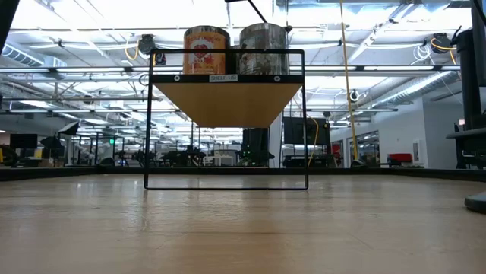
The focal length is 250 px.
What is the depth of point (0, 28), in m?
0.404
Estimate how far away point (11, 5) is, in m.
0.416
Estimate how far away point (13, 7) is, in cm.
42.0
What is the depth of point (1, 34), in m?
0.409
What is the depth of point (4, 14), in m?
0.407
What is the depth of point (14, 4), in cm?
42.2
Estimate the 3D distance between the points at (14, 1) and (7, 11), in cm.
2.2
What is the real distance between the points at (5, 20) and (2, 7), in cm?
2.0
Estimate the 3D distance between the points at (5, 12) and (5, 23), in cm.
1.8
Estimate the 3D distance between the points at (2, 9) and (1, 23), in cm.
2.1
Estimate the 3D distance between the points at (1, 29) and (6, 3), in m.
0.043
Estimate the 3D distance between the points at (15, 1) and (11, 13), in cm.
2.3
